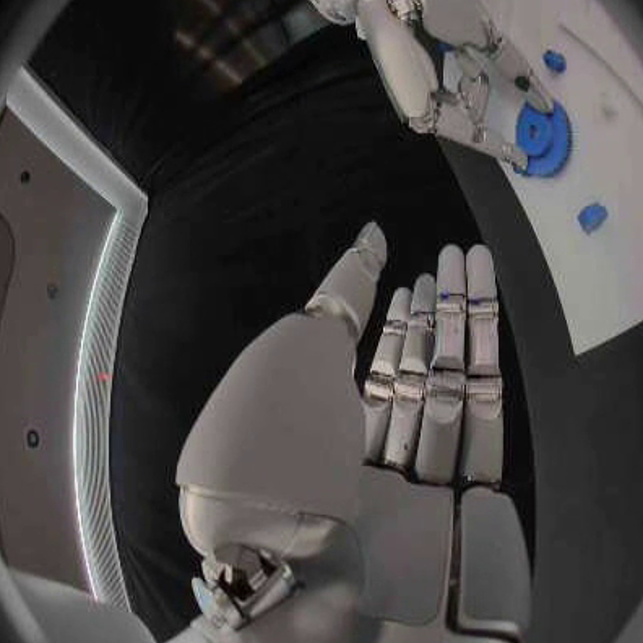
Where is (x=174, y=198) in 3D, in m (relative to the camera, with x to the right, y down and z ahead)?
(-0.903, -0.605, 1.106)

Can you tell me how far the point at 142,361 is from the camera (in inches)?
32.23

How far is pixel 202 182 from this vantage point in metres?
1.057

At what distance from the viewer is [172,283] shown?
879 mm

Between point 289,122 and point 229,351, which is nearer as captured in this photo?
point 229,351

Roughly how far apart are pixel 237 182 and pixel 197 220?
0.249 m

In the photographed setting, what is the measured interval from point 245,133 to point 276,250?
2.702 ft

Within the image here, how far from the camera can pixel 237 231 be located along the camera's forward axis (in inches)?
33.07

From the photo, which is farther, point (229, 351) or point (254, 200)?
point (254, 200)

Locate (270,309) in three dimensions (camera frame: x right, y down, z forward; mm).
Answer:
(-161, -32, 681)

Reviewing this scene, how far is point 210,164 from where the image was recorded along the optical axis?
1095 mm

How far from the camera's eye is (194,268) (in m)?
0.858

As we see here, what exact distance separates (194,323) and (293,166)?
0.653 meters

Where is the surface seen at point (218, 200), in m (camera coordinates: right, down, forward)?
(-0.507, -0.476, 0.957)

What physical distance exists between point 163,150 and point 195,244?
74.4cm

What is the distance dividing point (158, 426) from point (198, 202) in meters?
0.887

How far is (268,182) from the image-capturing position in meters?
0.877

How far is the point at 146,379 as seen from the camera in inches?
30.68

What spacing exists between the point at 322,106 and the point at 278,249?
2.426 ft

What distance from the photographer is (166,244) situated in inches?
38.99

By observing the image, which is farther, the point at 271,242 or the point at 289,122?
the point at 289,122
